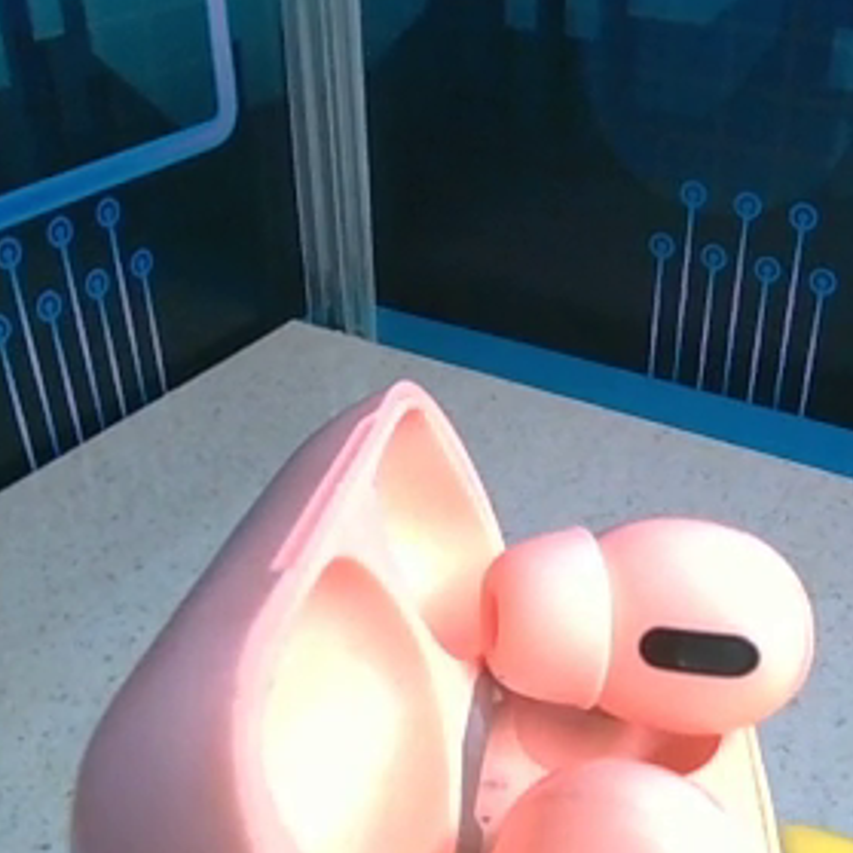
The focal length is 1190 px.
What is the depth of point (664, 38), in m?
0.718
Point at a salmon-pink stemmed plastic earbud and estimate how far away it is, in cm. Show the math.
Position in the image: (668, 622)
Opposite edges: (484, 626), (811, 626)
Apparent span = 811 - 484 = 327 px
Real span ≈ 2.3 cm
Distance = focal length * real span / apparent span = 1190 * 2.3 / 327 = 8.4 cm
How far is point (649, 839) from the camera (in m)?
0.064
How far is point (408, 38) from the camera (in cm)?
79.5
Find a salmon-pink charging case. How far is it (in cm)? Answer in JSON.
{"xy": [267, 793], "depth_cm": 5.4}
